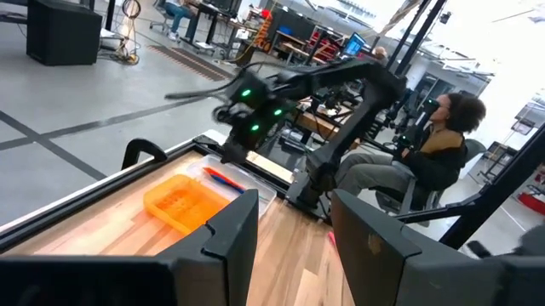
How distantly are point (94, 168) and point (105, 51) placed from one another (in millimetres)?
2817

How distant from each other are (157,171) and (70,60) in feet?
11.032

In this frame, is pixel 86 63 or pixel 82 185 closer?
pixel 82 185

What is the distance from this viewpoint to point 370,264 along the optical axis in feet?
0.242

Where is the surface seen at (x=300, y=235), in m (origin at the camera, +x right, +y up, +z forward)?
(0.065, -0.201, 0.688)

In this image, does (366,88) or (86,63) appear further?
(86,63)

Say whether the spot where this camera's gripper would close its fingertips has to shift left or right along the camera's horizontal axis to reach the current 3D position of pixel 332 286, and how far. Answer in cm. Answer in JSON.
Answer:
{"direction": "right", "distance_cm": 11.4}

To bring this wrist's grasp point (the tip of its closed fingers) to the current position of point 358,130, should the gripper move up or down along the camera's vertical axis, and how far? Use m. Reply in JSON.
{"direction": "up", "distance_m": 0.080}

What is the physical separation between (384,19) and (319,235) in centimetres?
496.0

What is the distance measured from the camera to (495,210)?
2.096 feet

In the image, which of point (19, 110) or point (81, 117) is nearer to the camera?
point (19, 110)

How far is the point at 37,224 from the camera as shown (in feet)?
1.385

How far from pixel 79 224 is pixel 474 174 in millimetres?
5865

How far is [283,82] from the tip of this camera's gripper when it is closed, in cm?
49.8

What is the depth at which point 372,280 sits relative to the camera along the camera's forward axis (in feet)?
0.238

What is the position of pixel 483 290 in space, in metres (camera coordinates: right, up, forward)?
(0.031, -0.020, 0.040)

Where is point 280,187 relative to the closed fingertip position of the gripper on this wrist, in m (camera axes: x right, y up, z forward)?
(0.009, -0.078, 0.723)

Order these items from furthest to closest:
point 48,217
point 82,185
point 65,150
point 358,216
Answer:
point 65,150, point 82,185, point 48,217, point 358,216

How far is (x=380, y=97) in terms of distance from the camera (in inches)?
24.23

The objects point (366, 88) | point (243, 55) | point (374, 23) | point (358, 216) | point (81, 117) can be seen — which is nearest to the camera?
point (358, 216)

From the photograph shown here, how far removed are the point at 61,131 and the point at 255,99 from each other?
7.337ft

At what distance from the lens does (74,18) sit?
2921 millimetres

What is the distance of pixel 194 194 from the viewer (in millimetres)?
645

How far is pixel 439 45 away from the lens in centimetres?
464.4

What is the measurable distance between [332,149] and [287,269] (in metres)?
0.319

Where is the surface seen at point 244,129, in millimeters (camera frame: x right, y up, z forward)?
(-62, 54, 584)

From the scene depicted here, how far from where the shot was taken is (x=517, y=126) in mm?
4447
